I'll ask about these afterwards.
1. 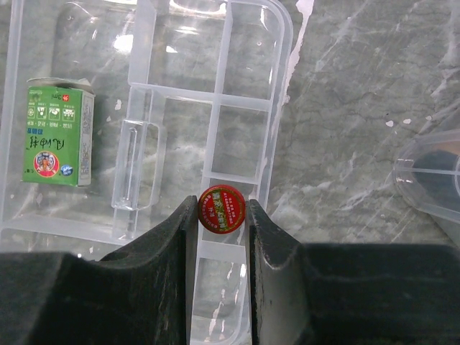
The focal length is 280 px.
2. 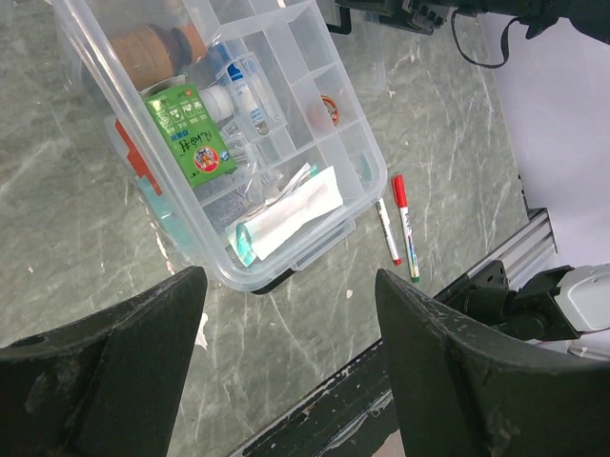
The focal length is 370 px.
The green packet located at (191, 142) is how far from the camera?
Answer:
215 mm
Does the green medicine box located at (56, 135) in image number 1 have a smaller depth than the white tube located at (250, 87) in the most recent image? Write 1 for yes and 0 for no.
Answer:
1
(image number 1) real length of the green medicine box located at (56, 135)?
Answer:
63 mm
